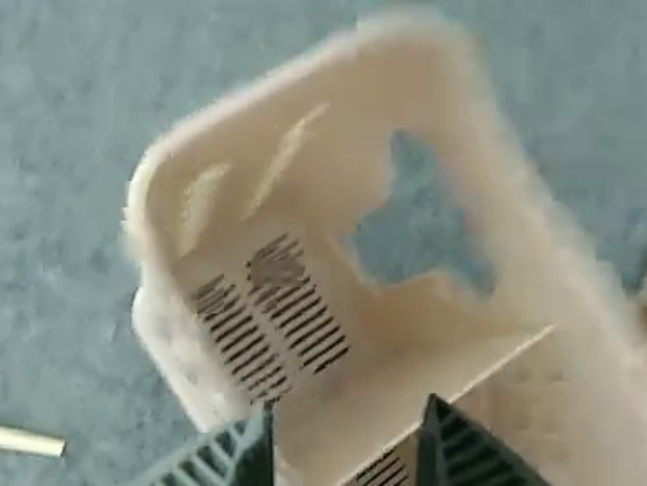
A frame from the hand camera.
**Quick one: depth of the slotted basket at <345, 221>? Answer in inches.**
Roughly 12.3 in from the viewpoint.

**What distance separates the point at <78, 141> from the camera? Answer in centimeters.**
28.9 cm or so.

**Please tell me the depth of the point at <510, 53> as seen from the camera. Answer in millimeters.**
Looks like 362 mm.

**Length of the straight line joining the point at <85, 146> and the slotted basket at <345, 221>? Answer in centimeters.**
Somewhere around 10.6 cm.

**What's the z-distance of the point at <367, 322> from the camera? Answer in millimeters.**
310 mm.

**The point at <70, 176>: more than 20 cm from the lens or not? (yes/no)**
Yes.

